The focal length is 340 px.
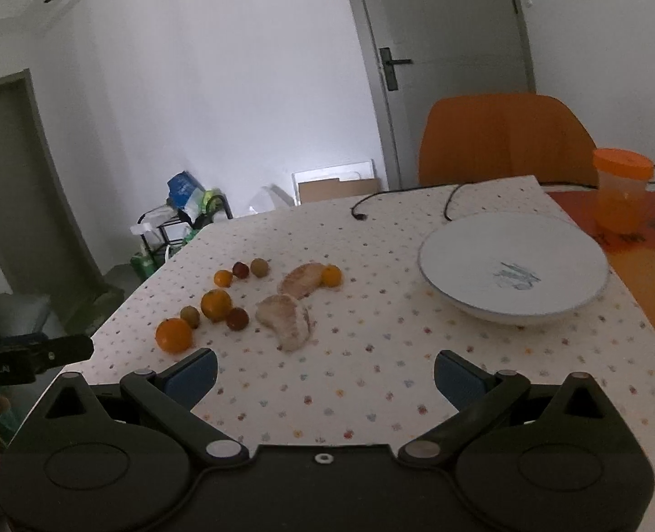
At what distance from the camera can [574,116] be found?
620 mm

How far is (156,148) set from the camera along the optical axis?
6.578ft

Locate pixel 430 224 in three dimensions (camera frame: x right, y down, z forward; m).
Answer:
(0.155, -0.064, 0.495)

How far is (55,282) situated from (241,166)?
5.969 feet

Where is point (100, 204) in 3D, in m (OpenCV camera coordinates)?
(-1.862, -0.517, 2.311)

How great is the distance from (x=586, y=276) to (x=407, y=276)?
20.8 cm

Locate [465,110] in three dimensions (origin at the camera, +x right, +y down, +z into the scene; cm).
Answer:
(34.3, -38.6, 73.1)

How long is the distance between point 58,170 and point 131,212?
88.3 centimetres

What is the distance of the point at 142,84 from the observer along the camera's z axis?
1.782 meters

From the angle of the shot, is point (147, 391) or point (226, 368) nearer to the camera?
point (147, 391)

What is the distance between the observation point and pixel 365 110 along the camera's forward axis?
1.685m

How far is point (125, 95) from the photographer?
182.9 cm

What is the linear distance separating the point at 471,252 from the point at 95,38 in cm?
277.6

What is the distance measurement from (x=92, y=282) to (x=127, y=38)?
6.547 ft

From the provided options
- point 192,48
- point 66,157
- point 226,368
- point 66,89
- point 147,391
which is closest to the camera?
point 147,391

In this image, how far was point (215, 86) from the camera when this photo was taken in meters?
1.743

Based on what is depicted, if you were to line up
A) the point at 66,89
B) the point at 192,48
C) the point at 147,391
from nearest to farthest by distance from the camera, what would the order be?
the point at 147,391 → the point at 192,48 → the point at 66,89

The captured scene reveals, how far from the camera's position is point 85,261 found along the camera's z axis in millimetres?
2367

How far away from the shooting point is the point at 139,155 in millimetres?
2054

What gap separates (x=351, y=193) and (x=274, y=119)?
24.31 inches

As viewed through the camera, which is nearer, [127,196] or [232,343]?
[232,343]

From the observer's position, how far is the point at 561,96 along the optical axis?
113.1 centimetres

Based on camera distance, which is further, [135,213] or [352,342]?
[135,213]
